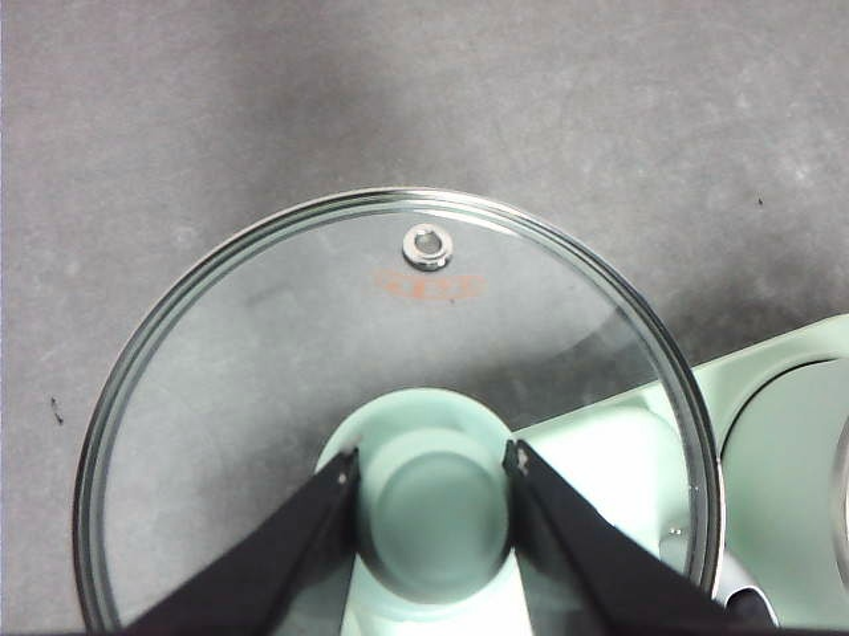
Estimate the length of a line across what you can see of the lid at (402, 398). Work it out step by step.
True span ≈ 14.6 cm
Edges: (93, 419), (691, 379)
Span in the image = √((691 − 93)² + (419 − 379)²) = 599 px
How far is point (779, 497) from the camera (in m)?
0.264
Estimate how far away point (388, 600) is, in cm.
11.4
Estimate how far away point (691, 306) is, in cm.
39.0
